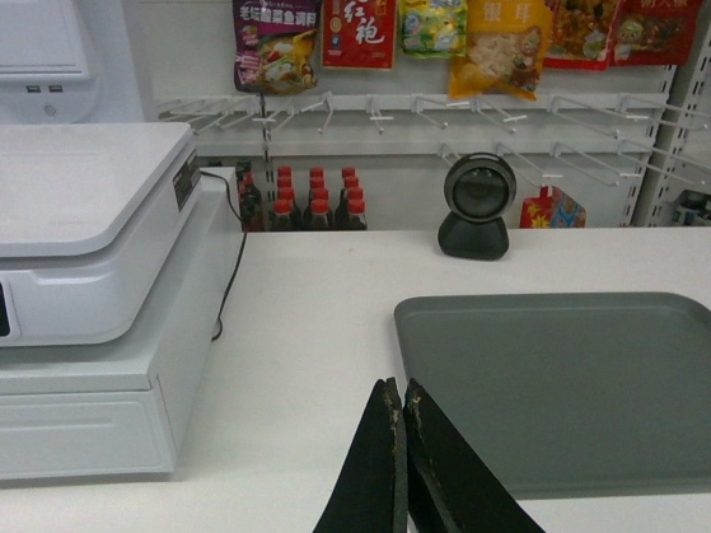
How far back from the lens is the point at (314,402)? Roughly is fine.
Answer:
45 cm
Tell me the distance from the camera to the point at (309,6). Roughly is fine.
Answer:
97 cm
Which of the point at (363,38) or the white cash register seen at (59,297) is the shorter distance from the camera?
Answer:
the white cash register seen at (59,297)
Is the point at (286,272) nearer the camera than the point at (234,407) is? Answer yes or no.
Answer:
no
Which one is more distant from the lens: the point at (305,106) or the point at (431,249)?
Answer:
the point at (305,106)
Judging from the image, how far is the point at (314,402) from the point at (286,272)? Roughly is fine.
Answer:
24 cm
Give me the direct distance from the point at (309,6) to the white cash register seen at (59,297). Roughly is fine.
Answer:
84 cm
